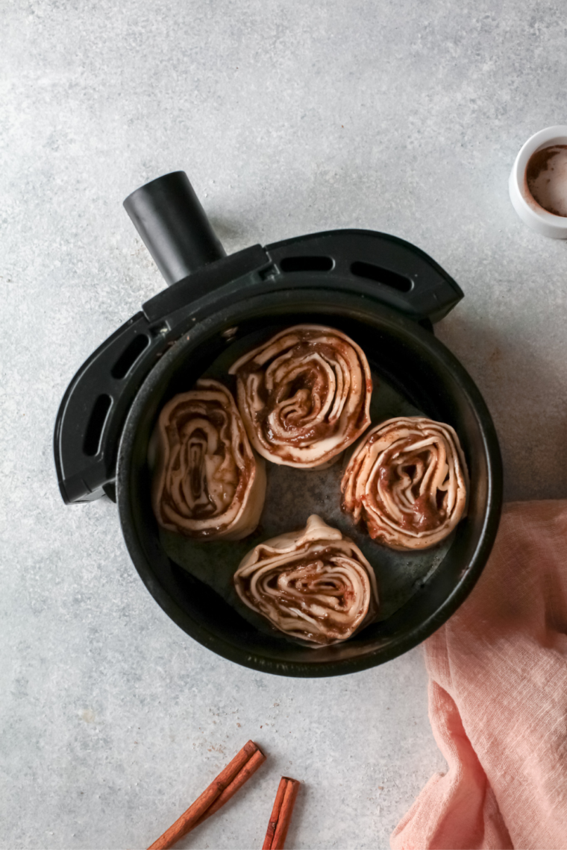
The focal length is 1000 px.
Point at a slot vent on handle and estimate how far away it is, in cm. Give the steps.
Pixel: (96, 425)
Edges: (87, 456), (105, 394)
Size in the image = sqrt((105 - 87)**2 + (456 - 394)**2) = 65 px
Actual size ~ 3.4 cm
Depth = focal length * actual size / size in the image = 1000 * 3.4 / 65 = 52.3 cm
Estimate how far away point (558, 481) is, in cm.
58.8
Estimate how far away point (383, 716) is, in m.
0.59
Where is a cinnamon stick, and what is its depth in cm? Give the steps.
Pixel: (235, 784)
Edges: (197, 825), (262, 753)
Size in the image = sqrt((262 - 197)**2 + (825 - 753)**2) = 97 px
Actual size ~ 5.7 cm
Depth = focal length * actual size / size in the image = 1000 * 5.7 / 97 = 58.8 cm
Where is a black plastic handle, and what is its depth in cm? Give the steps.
Pixel: (174, 226)
Edges: (151, 182), (196, 269)
Size in the image = sqrt((196 - 151)**2 + (269 - 182)**2) = 98 px
Actual size ~ 5.3 cm
Depth = focal length * actual size / size in the image = 1000 * 5.3 / 98 = 54.1 cm
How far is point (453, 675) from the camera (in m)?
0.56
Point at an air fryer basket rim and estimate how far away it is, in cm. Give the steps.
Pixel: (327, 309)
Edges: (314, 292), (317, 673)
Size in the image = sqrt((317 - 314)**2 + (673 - 292)**2) = 381 px
Actual size ~ 19.1 cm
Depth = focal length * actual size / size in the image = 1000 * 19.1 / 381 = 50.1 cm
